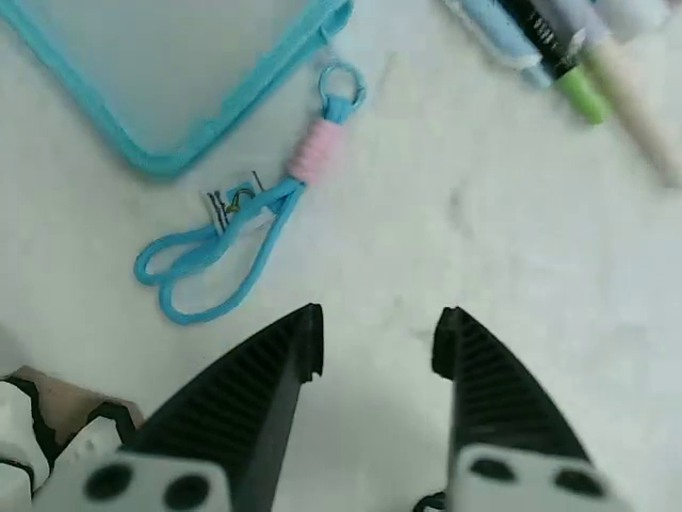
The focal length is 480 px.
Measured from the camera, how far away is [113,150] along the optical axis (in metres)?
0.25

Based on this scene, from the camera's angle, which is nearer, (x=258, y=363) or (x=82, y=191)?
(x=258, y=363)

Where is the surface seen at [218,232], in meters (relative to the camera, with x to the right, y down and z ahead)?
(-0.067, -0.012, 0.240)

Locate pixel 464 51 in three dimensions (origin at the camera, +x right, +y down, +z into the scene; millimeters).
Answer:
(51, -94, 222)

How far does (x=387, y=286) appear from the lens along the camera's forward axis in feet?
0.77

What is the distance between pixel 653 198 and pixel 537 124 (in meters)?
0.06

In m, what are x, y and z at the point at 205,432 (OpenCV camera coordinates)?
(-0.027, 0.032, 0.088)

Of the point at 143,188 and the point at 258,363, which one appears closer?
the point at 258,363

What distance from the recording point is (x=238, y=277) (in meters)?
0.24

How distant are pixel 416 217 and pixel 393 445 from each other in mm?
113

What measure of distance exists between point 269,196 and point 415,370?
110 mm

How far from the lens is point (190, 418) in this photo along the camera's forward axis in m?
0.09

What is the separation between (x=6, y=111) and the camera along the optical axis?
0.829 ft

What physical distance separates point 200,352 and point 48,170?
0.406 feet

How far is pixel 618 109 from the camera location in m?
0.21

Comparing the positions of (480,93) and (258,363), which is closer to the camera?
(258,363)

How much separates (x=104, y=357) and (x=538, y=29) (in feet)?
0.87

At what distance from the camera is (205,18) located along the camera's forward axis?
0.783ft

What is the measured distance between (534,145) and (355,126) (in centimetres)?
8.3

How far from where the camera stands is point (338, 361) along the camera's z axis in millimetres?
238

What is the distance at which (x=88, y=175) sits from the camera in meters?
0.25
